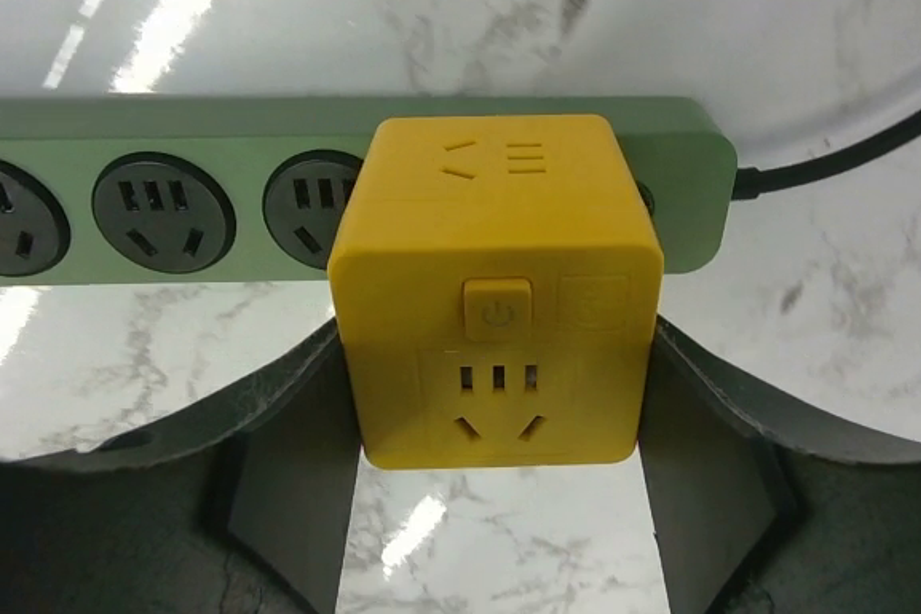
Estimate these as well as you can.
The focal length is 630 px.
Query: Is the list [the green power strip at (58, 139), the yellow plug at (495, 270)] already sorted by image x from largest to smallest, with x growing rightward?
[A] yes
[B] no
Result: [B]
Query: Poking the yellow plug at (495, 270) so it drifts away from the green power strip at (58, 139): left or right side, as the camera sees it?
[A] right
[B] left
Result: [B]
